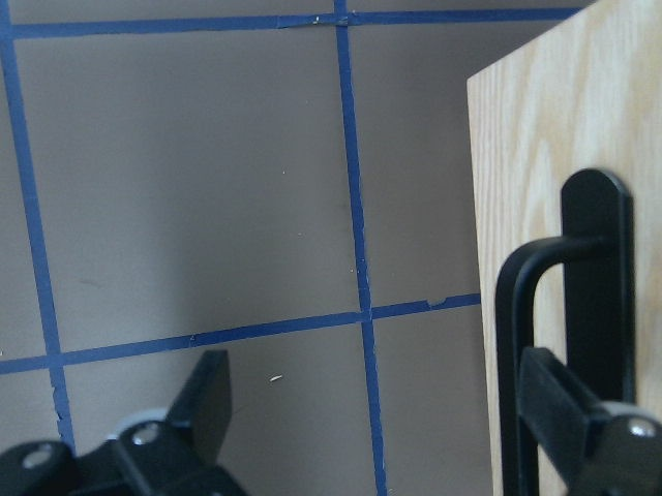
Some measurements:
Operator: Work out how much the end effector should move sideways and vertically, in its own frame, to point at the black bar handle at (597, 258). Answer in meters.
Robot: right by 0.090 meters, then up by 0.026 meters
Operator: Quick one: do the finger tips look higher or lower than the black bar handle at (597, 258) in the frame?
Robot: lower
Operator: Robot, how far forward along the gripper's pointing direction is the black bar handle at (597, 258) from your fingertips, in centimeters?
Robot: 4.2 centimeters
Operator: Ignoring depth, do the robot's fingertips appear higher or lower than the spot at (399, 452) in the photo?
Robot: higher
